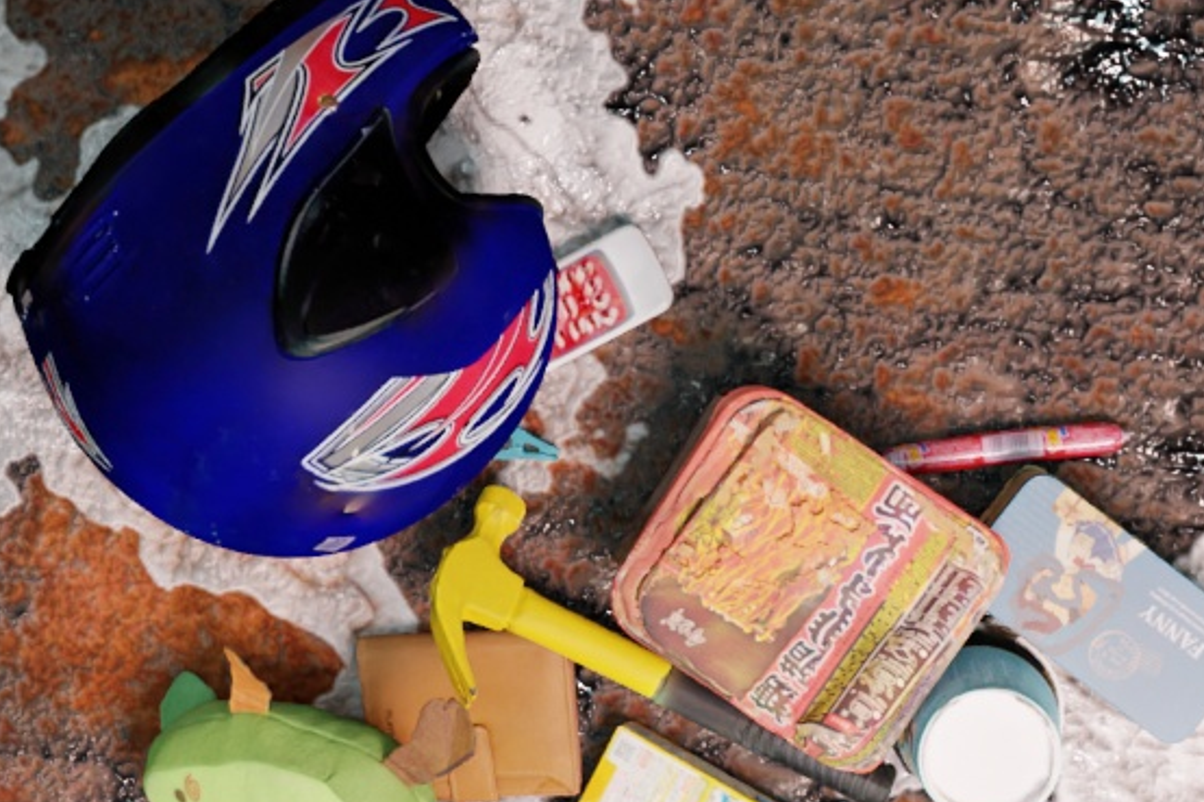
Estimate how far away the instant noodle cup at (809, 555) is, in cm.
113.1
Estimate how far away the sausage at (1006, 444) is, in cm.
116.9
